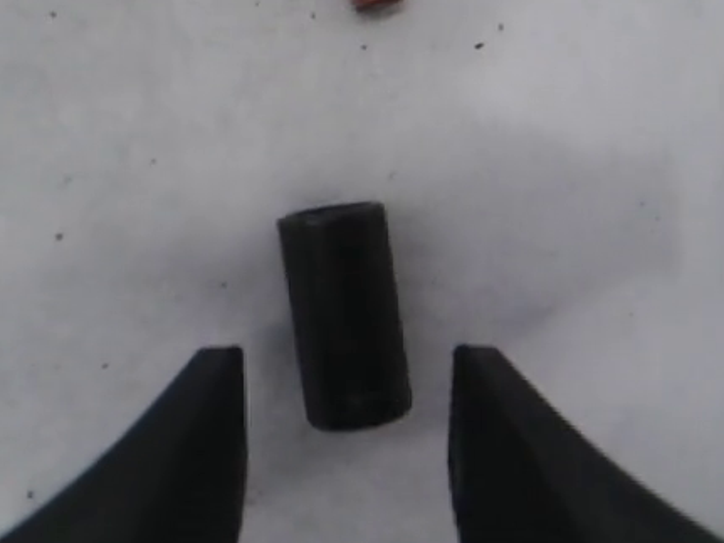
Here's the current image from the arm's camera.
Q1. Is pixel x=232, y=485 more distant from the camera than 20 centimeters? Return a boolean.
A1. False

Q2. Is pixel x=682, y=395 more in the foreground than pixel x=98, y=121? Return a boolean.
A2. False

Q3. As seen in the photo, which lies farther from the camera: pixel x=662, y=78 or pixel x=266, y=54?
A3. Pixel x=662, y=78.

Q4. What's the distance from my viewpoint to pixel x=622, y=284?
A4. About 16 centimeters.

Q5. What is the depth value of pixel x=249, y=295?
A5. About 14 centimeters.

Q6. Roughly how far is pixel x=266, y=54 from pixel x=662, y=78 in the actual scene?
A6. About 8 centimeters.

